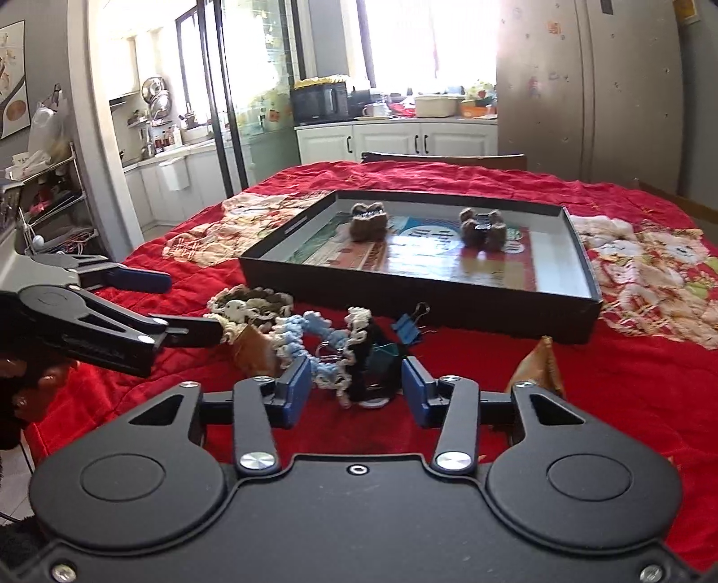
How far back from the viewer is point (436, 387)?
0.098 meters

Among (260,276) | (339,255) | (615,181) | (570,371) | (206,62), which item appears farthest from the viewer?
(206,62)

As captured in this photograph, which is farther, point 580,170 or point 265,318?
point 580,170

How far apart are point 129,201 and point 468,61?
7.137ft

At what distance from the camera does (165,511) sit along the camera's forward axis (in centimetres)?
3.7

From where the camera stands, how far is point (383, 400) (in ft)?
0.639

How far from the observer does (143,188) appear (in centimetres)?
313.2

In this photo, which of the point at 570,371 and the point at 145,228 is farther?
the point at 145,228

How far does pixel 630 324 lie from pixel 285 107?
2.473 metres

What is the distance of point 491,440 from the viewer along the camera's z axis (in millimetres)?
151

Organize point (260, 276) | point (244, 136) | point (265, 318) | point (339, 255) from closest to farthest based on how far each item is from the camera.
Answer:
point (265, 318), point (260, 276), point (339, 255), point (244, 136)

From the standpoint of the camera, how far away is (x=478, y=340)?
23.7cm

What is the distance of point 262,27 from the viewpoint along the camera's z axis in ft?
6.004

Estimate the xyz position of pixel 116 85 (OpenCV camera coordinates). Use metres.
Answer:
(-2.795, -2.294, 2.608)

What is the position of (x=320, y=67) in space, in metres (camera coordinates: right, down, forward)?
(-0.284, -1.665, 2.194)

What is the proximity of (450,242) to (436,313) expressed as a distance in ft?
0.470

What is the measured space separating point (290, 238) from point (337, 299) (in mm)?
135

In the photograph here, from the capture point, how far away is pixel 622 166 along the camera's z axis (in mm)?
1036

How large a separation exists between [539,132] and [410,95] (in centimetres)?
113.7

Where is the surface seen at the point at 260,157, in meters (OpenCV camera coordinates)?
(-0.648, -0.847, 2.077)

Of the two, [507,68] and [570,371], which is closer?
[570,371]

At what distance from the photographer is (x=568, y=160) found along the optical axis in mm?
1165

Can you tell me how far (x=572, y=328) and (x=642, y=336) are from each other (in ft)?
0.260
